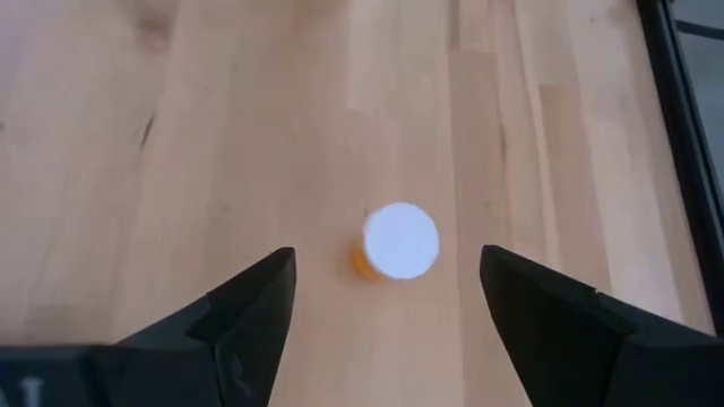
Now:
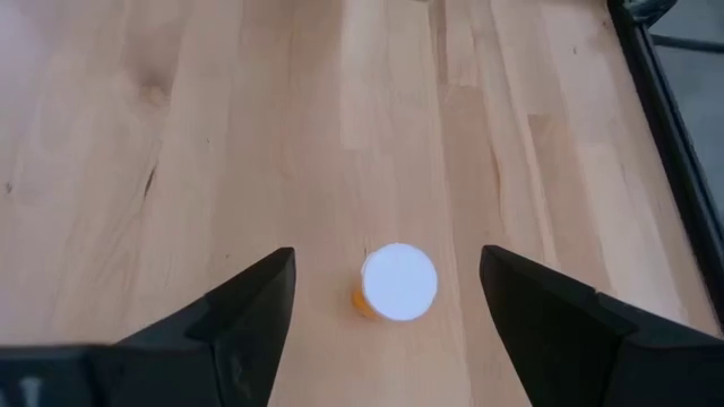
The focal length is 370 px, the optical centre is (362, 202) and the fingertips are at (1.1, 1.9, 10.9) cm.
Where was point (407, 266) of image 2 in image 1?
[410, 225]
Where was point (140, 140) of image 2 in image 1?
[138, 86]
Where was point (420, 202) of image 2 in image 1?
[424, 167]
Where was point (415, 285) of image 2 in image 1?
[418, 244]
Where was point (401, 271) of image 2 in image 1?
[403, 230]
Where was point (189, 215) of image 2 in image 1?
[187, 166]
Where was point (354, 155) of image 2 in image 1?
[359, 116]
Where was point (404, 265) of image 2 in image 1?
[407, 224]
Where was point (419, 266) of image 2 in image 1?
[421, 226]
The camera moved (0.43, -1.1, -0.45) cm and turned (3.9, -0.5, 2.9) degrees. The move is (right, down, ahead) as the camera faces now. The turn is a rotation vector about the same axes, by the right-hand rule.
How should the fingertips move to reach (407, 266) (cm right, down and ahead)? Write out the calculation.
Match in image 1: (410, 225)
Lens distortion: small
With the camera's turn undone = (410, 225) rotated by (-3.9, 0.5, -2.9) degrees = (415, 248)
Disparity in y = 248 − 266 = -18 px
Pixels from centre = 248 − 202 = 46 px
Depth = (focal length × move down − pixels from centre × move ahead) ÷ disparity = (370 × (-1.1) − 46 × (-0.45)) ÷ (-18) = (-407 − (-20.7)) ÷ (-18) = -386.3 ÷ (-18) = 21.5 cm
Right of the camera = (x − centre x) × depth ÷ focal length = (407 − 362) × 21.5 ÷ 370 = 2.6 cm
Down from the camera = (y − centre y) × depth ÷ focal length = (266 − 202) × 21.5 ÷ 370 = 3.7 cm
Offset = (right, down, depth) − fingertips = (2.6, 3.7, 21.5) − (1.1, 1.9, 10.9) = (1.5, 1.8, 10.6) cm
Would the fingertips close on that exact spot? no
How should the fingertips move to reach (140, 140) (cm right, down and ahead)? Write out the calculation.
Match in image 1: (138, 86)
Lens distortion: small, but the point shifts too little to triangulate reliably
Depth by eye ≈ 28.7 cm
Right of the camera ≈ -17.4 cm
Down from the camera ≈ -4.9 cm
Offset = (right, down, depth) − fingertips = (-17.4, -4.9, 28.7) − (1.1, 1.9, 10.9) = (-18.5, -6.8, 17.8) cm
Would the fingertips close on that exact spot? no
